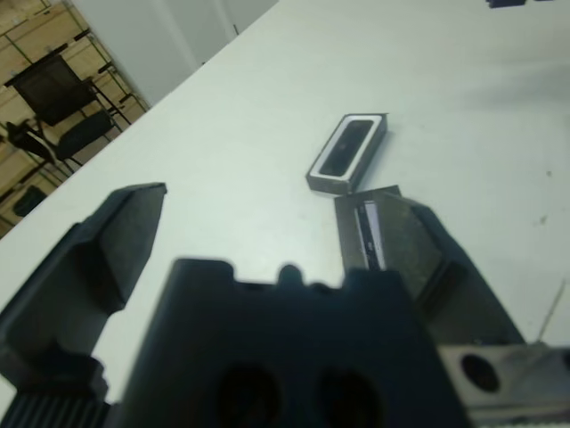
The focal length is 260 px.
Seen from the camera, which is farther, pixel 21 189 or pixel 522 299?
pixel 21 189

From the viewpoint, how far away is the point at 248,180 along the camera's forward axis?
13.27 inches

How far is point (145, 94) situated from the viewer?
2.308m

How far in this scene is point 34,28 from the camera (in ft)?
5.873

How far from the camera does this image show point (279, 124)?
1.303 feet

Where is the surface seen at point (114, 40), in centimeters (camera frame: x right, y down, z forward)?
(-120.4, -135.7, 202.1)

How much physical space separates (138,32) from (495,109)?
8.547 feet

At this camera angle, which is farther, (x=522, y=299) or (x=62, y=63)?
(x=62, y=63)

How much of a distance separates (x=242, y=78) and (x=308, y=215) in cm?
43.5

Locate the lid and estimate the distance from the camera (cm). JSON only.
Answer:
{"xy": [367, 230], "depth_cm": 20.1}

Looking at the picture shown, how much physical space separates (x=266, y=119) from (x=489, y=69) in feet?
0.939

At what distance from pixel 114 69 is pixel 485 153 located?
8.754 ft

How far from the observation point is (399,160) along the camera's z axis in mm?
266

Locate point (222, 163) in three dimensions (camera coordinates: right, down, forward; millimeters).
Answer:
(-69, -76, 387)

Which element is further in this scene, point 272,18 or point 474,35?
point 272,18

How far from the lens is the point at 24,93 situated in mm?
1742

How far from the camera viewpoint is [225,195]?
1.096 feet

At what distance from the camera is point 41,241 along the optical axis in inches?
17.34
